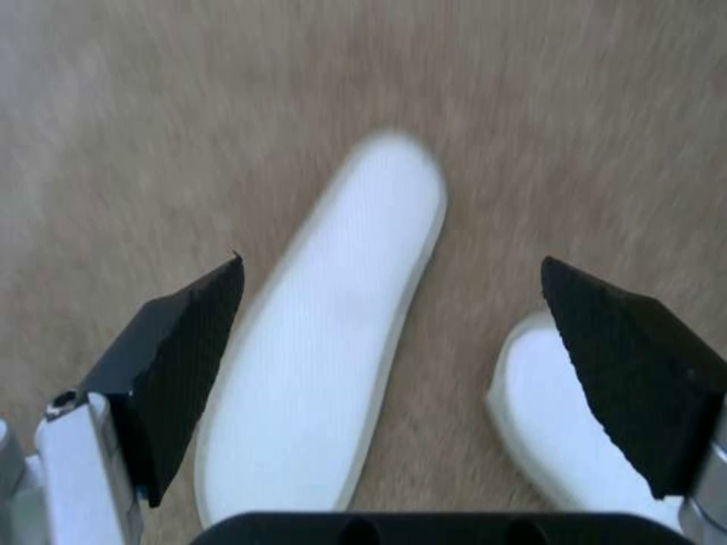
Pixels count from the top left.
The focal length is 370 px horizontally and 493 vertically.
1. Give the depth of pixel (516, 229) relative to the camera. No need to be exact. Tell me briefly.
The depth of pixel (516, 229) is 272 mm.
2. If I'm looking through this camera, how far away is pixel (602, 315)? No need to be exact. Tell me briefly.
Pixel (602, 315) appears at a camera distance of 92 mm.
3. Guess how far pixel (461, 169) is from the lens. No need to be exact. Tell me briefly.
The range from the camera to pixel (461, 169) is 292 mm.
4. How far do you reckon pixel (182, 325) is from pixel (602, 315)? No need to be exact. Answer in a sentence.
A string stretched from pixel (182, 325) to pixel (602, 315) would measure 106 mm.
5. Less than 160 mm from the camera: is that where pixel (682, 247) is? (Y/N)
N
